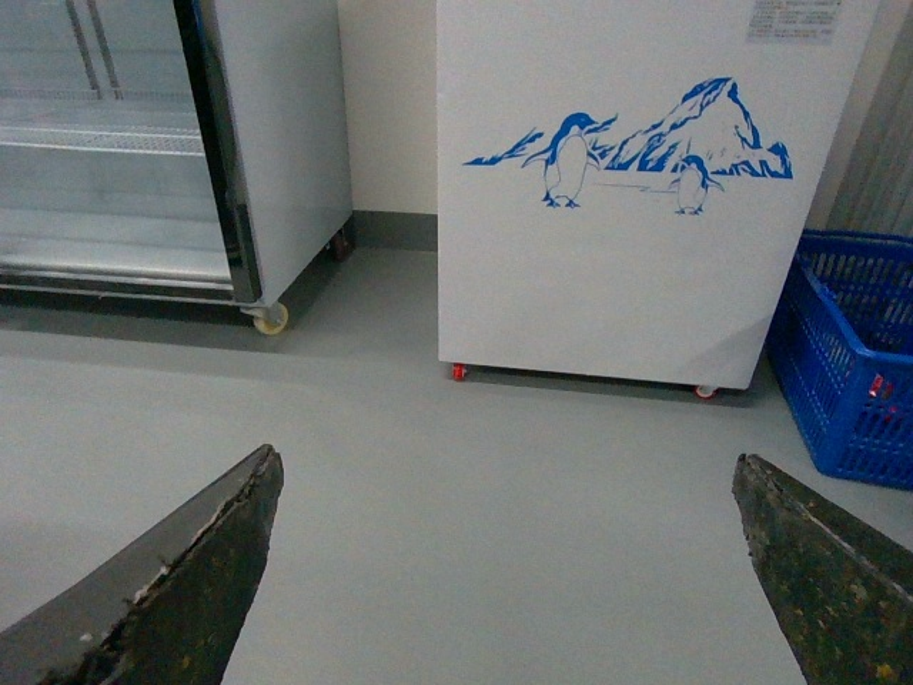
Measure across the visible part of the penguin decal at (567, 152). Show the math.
Real size ~ 11.4 cm
Endpoints: (543, 200), (587, 115)
Size in the image = sqrt((587 - 543)**2 + (200 - 115)**2) = 96 px
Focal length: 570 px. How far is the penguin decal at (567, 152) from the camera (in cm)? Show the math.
Depth = focal length * real size / size in the image = 570 * 11.4 / 96 = 67.7 cm
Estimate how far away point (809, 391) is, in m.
0.809
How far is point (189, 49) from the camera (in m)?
0.738
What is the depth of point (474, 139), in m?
0.723
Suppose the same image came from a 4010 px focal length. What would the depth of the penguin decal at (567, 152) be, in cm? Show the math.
Depth = focal length * real size / size in the image = 4010 * 11.4 / 96 = 476.2 cm
